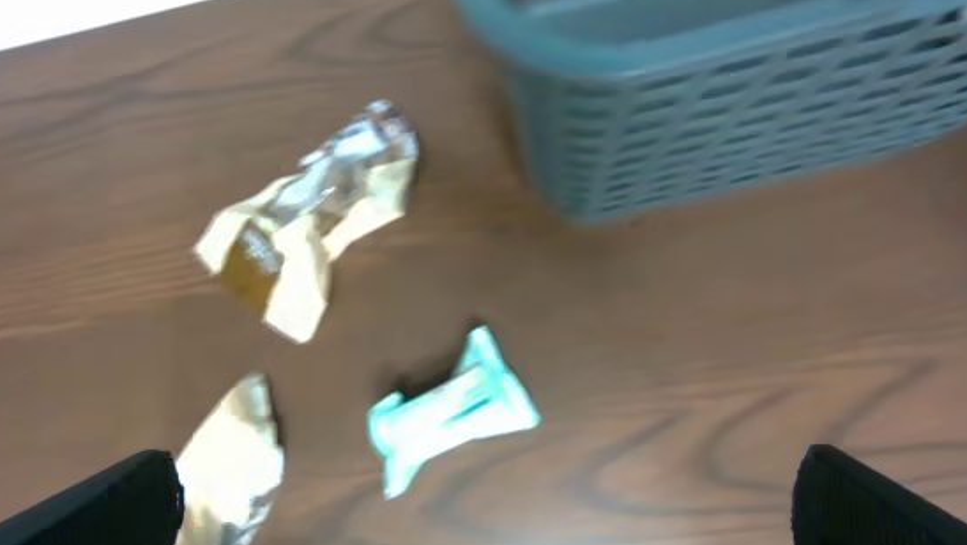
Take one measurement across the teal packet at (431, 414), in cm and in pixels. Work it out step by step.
Physical span ≈ 12.2 cm
Endpoints: (372, 444), (514, 372)
Span in the image = √((514 − 372)² + (444 − 372)²) = 159 px
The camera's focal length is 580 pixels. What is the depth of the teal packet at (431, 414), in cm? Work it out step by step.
Depth = focal length × physical span ÷ span in the image = 580 × 12.2 ÷ 159 = 44.5 cm
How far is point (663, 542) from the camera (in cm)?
42.3
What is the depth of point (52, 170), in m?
0.587
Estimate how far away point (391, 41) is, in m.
0.588
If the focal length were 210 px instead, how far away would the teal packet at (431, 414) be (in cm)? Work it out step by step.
Depth = focal length × physical span ÷ span in the image = 210 × 12.2 ÷ 159 = 16.1 cm
